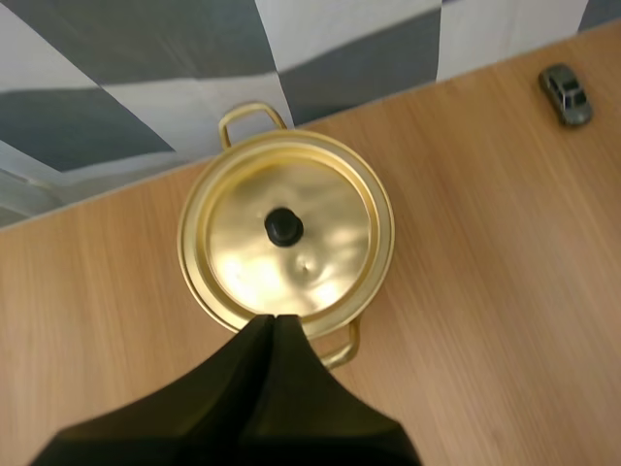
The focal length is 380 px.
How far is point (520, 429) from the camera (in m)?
0.313
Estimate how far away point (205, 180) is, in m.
0.316
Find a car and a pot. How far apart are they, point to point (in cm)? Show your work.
Car: at (566, 94), depth ~ 36.1 cm
Pot: at (287, 234), depth ~ 27.7 cm
Gap across the image ~ 29.5 cm
Depth gap = 36.1 - 27.7 = 8.4 cm
Distance = sqrt(gap across the image**2 + depth gap**2) = sqrt(29.5**2 + 8.4**2) = 30.7 cm
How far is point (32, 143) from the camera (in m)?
0.411
